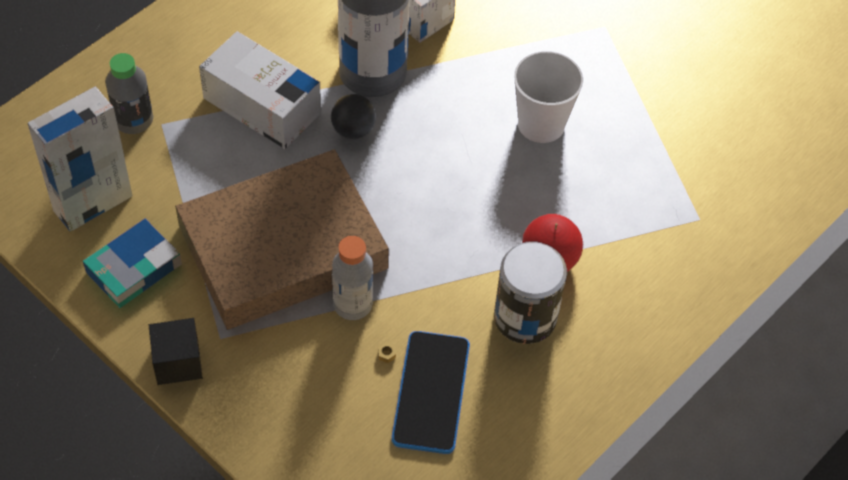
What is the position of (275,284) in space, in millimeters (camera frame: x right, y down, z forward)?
(-170, 51, 1743)

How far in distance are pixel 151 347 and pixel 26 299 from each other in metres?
1.088

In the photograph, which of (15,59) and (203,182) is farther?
(15,59)

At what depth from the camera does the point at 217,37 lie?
78.89 inches

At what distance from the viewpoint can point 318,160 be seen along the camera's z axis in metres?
1.842

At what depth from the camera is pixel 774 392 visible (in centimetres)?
168.5

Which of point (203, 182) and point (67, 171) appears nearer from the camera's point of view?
point (67, 171)

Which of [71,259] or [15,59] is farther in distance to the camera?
[15,59]

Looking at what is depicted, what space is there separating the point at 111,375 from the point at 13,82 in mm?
693

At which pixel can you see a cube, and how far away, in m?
[175, 351], 1.684 m

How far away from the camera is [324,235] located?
178.3 centimetres

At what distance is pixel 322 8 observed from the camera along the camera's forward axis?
6.686 ft

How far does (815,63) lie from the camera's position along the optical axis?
2.013 m

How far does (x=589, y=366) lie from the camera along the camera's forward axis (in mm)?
1750

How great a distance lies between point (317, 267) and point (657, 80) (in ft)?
1.777

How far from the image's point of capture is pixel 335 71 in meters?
1.979

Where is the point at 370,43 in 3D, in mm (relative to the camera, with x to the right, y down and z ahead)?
(-66, -241, 1870)

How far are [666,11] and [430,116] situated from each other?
370mm

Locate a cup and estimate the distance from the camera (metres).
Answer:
(546,86), 1.929 metres
